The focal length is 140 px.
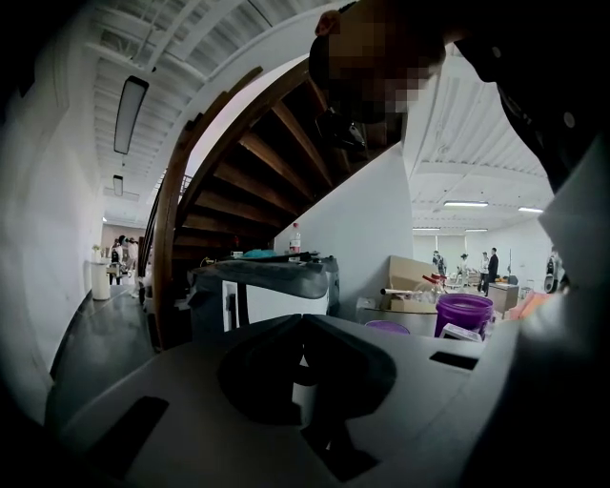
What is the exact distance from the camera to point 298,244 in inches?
32.19

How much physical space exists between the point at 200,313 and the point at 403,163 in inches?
88.18

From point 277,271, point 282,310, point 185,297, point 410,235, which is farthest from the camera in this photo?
point 410,235

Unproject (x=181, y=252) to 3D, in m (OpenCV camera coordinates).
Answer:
(-1.259, 0.083, 1.274)

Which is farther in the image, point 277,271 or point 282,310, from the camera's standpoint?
point 277,271

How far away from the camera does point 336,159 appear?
1.288 m

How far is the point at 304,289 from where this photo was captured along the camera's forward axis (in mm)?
491

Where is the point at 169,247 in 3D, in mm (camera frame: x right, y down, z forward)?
(-1040, 24, 909)

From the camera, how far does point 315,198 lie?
67.49 inches

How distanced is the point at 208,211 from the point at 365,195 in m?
1.610

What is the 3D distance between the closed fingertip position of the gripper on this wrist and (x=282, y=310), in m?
0.399

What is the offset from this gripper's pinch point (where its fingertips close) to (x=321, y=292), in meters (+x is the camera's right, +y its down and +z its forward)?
(0.077, 0.137, 0.441)

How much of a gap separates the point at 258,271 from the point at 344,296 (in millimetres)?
1331

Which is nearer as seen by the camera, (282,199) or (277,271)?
(277,271)

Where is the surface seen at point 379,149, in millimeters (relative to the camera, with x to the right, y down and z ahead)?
(928, -1112, 1371)

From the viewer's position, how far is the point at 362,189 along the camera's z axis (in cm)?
151.5

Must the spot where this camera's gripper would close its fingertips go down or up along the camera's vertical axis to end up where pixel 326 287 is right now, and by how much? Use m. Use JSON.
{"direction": "down", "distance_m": 0.142}

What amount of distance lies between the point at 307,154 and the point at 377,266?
1308 mm

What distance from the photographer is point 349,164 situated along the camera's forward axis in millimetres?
1434

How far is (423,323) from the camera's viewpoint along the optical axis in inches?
17.18

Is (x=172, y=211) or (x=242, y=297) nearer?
(x=242, y=297)

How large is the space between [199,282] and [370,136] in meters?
1.882

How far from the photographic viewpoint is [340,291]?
1.581 m

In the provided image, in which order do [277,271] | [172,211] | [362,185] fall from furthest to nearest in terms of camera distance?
[362,185] → [172,211] → [277,271]

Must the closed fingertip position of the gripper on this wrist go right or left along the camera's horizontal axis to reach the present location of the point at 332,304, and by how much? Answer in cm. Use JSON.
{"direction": "right", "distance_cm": 27.2}

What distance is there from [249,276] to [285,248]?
1.425 metres

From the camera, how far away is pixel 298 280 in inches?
19.70
